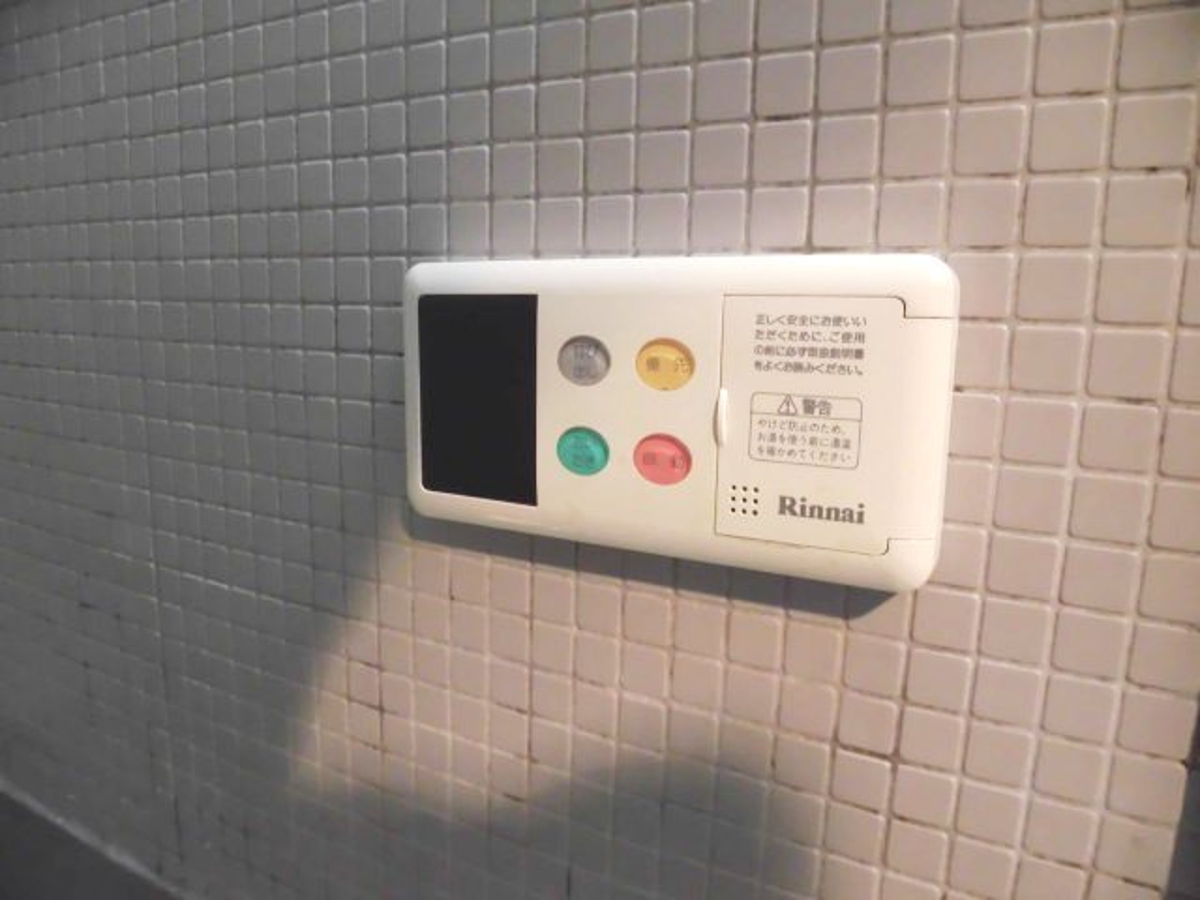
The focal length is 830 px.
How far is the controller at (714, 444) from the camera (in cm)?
28.6
